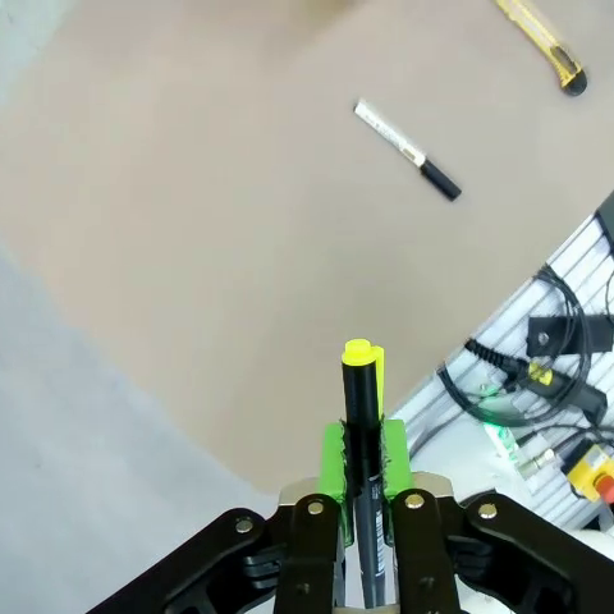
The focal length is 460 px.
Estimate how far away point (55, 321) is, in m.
1.388
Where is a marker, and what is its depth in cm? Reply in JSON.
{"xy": [404, 146], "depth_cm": 43.9}
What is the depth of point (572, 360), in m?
0.639
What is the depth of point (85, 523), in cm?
160.2
